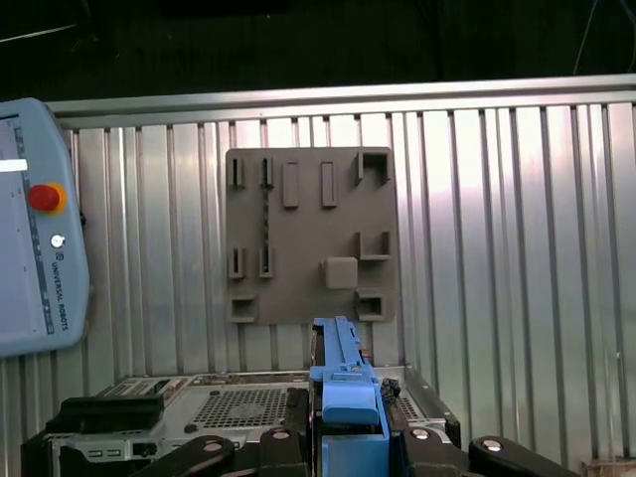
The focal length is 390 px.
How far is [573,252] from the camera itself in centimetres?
49.5

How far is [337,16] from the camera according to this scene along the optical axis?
1323mm

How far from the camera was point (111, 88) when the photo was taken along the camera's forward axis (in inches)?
51.65

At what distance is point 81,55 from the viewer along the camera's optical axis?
131.1 cm

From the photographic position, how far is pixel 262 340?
488mm

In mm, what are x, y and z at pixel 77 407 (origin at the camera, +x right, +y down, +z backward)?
(-217, 148, -349)

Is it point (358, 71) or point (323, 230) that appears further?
point (358, 71)

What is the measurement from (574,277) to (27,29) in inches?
67.23

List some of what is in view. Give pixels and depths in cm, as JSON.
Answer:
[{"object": "teach pendant", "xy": [30, 229], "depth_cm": 45.3}]

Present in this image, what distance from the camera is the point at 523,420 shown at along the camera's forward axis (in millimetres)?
492

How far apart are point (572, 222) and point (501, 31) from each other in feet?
3.725

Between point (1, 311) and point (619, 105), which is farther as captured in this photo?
point (619, 105)

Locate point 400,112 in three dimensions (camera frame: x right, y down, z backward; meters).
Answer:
(0.105, -0.166, -0.499)

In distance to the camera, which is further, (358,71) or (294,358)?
(358,71)

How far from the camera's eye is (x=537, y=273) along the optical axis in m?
0.494

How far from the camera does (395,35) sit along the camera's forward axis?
1.324 m

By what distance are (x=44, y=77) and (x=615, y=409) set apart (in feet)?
5.635

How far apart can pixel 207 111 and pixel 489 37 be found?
4.055ft
